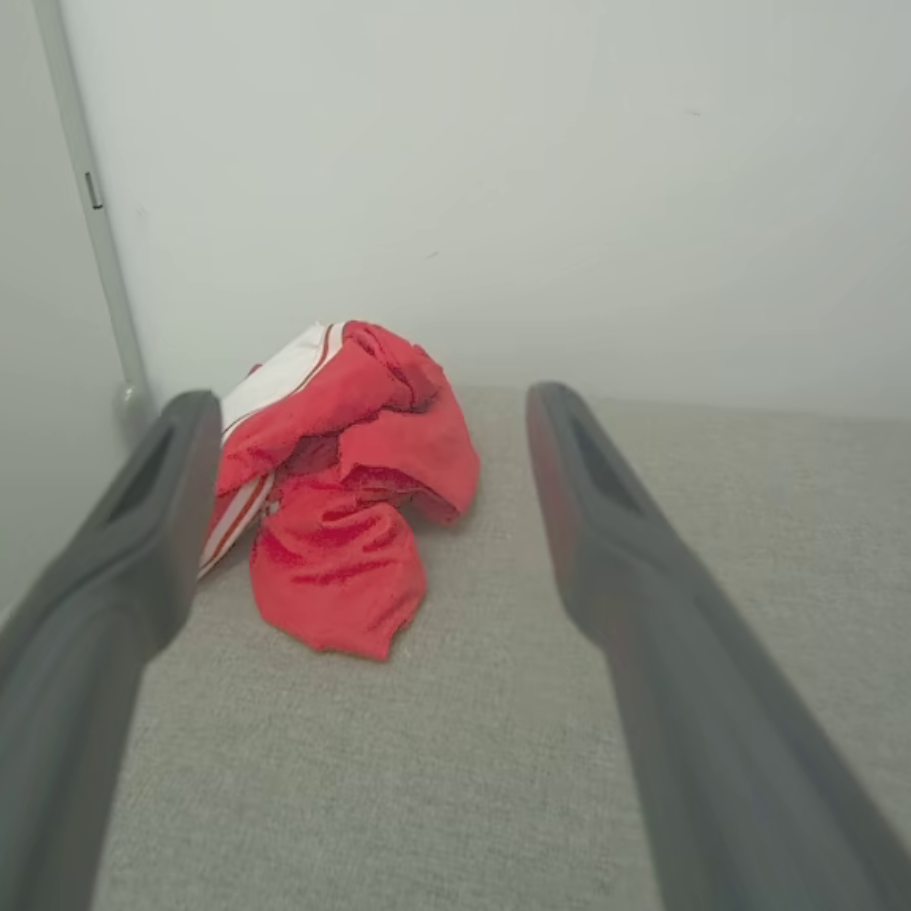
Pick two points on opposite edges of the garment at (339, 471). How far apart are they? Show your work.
Physical size ≈ 14.7 cm
Edges: (265, 620), (405, 340)
Apparent size = √((405 − 265)² + (620 − 340)²) = 313 px
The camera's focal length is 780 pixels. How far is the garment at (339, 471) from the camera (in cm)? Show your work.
Depth = focal length × physical size / apparent size = 780 × 14.7 / 313 = 36.6 cm
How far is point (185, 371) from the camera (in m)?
0.824
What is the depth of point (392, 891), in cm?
23.1
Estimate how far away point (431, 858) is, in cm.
23.8
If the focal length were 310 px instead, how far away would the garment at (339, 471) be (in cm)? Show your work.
Depth = focal length × physical size / apparent size = 310 × 14.7 / 313 = 14.6 cm
